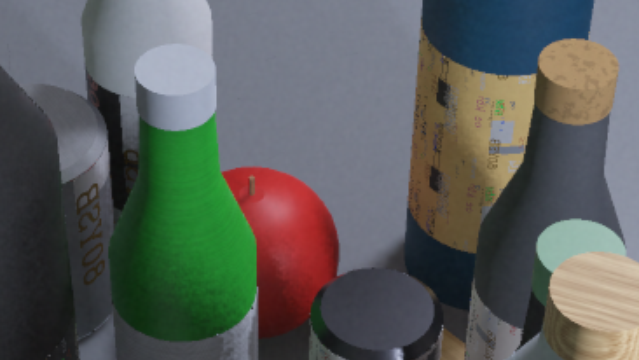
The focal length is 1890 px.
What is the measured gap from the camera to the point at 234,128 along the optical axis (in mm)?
1027

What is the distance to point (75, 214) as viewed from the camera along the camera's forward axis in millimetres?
852

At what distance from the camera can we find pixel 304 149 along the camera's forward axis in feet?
3.332

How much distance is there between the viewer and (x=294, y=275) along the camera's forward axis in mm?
867

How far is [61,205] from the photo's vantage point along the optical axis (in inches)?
26.56

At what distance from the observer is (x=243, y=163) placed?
1006 millimetres

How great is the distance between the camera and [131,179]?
2.957ft

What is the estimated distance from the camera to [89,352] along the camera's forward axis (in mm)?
904
